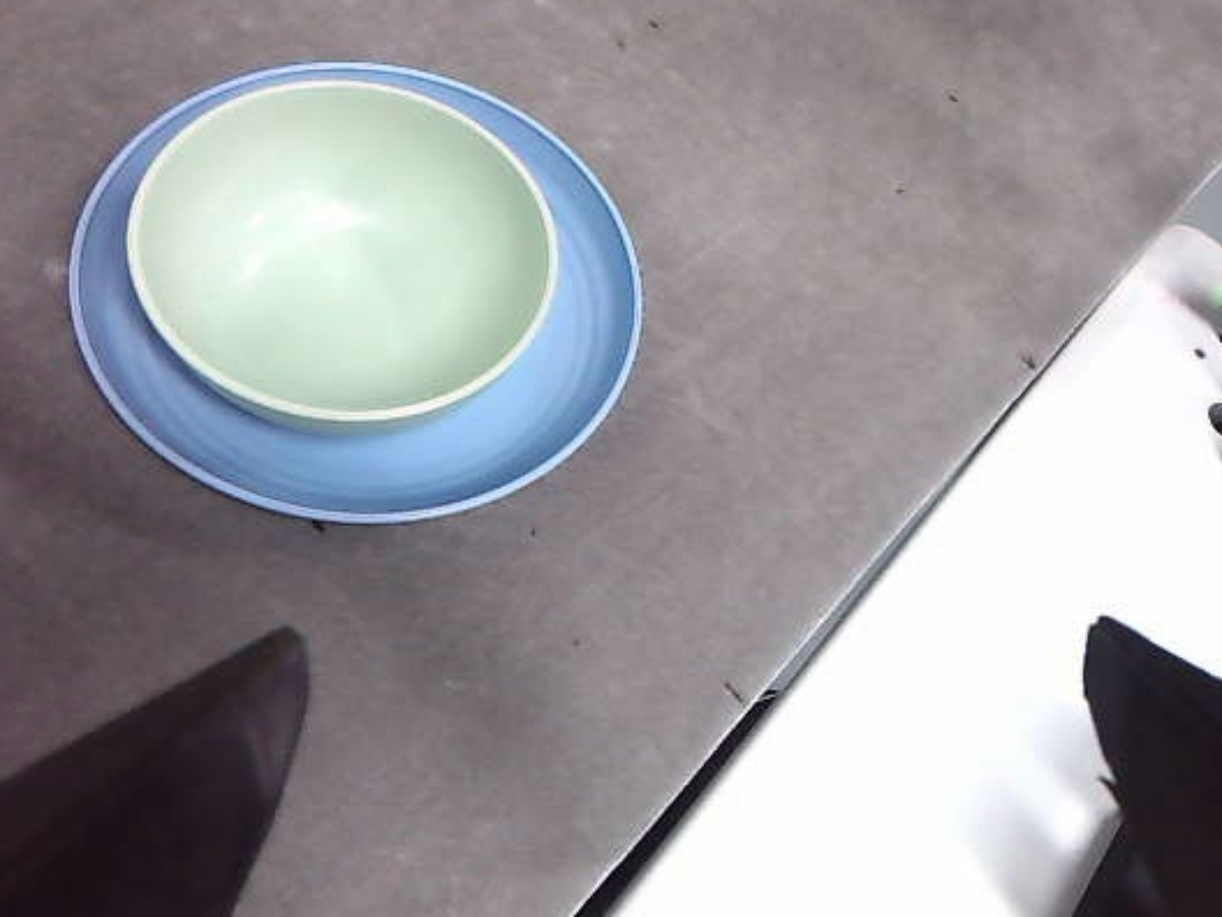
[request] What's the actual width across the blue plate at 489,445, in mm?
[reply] About 202 mm
